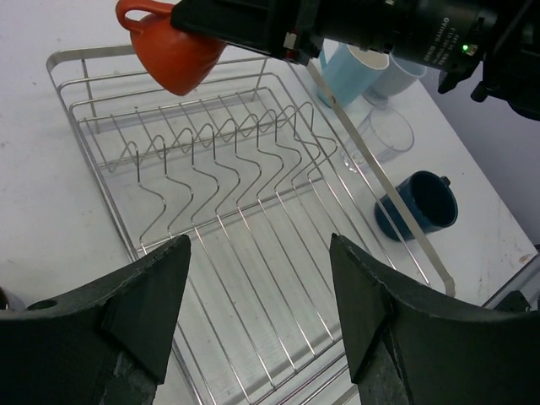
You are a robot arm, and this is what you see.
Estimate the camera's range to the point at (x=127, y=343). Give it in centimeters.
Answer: Around 8 cm.
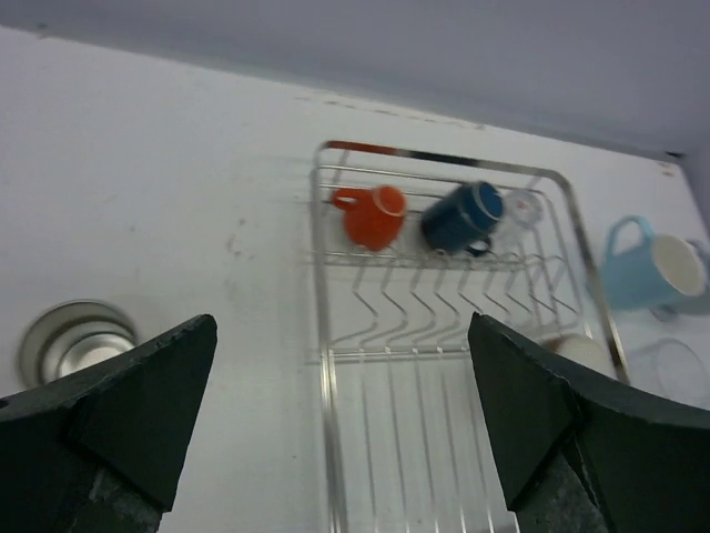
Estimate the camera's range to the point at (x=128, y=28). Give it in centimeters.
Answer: Around 50 cm.
